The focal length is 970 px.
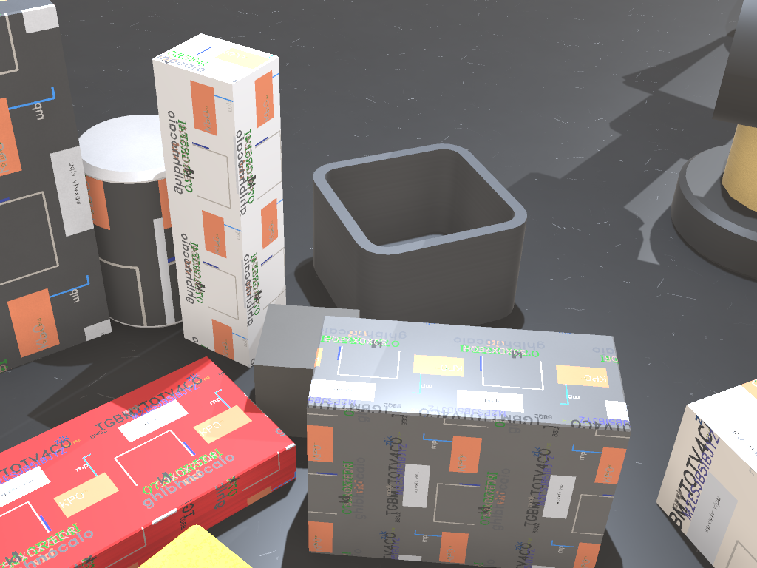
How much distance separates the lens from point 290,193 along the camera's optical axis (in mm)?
719

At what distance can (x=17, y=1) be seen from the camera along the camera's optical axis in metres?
0.465

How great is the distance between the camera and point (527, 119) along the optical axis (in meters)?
0.825

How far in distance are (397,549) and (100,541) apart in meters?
0.135

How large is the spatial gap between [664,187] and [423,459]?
40.9 cm

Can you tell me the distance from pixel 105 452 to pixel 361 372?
14.4 cm

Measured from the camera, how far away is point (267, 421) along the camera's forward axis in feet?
1.627

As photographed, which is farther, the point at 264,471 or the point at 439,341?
the point at 264,471

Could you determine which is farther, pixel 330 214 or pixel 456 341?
pixel 330 214

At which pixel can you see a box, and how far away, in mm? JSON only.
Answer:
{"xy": [463, 443], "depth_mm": 412}

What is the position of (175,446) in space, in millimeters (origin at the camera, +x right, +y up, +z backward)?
(-100, -80, -480)

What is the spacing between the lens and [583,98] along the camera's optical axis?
2.819 ft

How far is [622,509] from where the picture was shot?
0.492m

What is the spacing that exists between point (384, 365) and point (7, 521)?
18.6 centimetres

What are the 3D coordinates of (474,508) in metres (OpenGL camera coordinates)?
(0.043, -0.101, -0.436)

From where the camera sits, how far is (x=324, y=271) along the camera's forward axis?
24.52 inches

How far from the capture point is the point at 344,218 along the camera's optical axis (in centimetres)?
57.0

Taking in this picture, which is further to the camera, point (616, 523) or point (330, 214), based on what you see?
point (330, 214)
